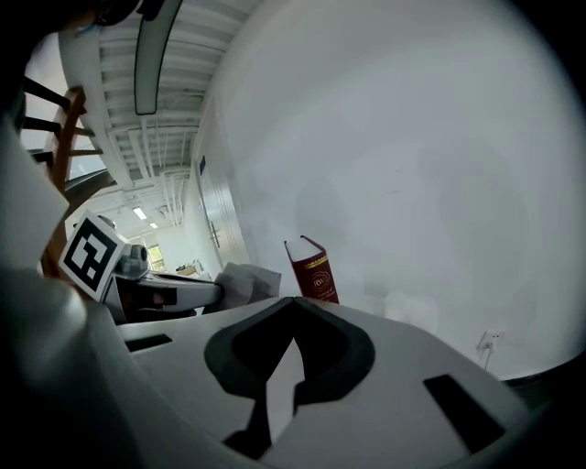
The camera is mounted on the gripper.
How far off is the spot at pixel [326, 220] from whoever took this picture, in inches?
18 inches.
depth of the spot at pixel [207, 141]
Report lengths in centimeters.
113 centimeters.
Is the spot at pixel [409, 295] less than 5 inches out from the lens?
No.
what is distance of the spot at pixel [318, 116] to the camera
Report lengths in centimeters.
37 centimeters.
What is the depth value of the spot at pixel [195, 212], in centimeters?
223 centimeters.
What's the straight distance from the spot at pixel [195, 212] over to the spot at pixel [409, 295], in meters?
2.89 meters.
